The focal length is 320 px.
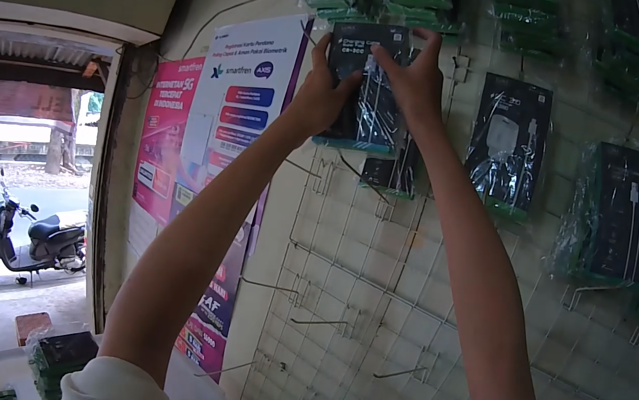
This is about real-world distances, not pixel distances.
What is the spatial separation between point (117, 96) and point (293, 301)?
1127 mm

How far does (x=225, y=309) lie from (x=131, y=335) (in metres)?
0.684

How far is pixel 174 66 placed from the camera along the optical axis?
1021mm

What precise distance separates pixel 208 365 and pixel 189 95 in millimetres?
902

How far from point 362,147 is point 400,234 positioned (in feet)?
0.832

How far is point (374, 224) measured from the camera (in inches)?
22.42

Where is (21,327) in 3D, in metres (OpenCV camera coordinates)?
(-1.943, 0.816, 1.229)

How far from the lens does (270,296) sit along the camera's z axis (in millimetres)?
704

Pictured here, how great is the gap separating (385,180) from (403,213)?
0.078 metres

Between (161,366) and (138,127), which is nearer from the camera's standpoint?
(161,366)

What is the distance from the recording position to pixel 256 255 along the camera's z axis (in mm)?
740

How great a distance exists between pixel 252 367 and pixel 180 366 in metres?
0.213

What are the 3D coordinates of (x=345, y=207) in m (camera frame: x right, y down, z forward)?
(0.050, 0.014, 0.604)

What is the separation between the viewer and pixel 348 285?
59.4 centimetres

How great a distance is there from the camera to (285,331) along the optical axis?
676 mm

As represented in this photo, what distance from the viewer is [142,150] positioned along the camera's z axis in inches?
45.74

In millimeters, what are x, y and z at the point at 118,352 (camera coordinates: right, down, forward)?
(-133, 102, 161)

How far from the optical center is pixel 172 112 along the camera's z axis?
102.2 cm

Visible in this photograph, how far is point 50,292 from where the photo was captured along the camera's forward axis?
2.312 meters
